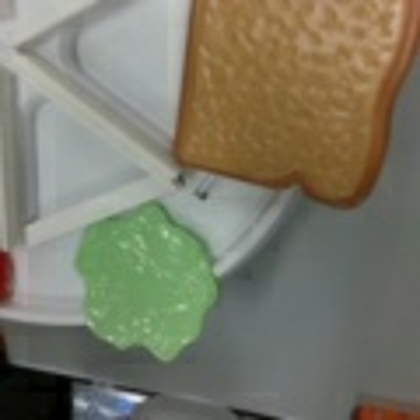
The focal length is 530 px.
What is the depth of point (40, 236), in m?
0.252
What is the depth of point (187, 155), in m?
0.219
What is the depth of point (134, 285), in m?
0.251
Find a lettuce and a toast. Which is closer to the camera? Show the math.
Lettuce: pixel (148, 281), depth ≈ 24.9 cm
Toast: pixel (292, 89), depth ≈ 19.5 cm
Depths: 19.5 < 24.9
Answer: toast
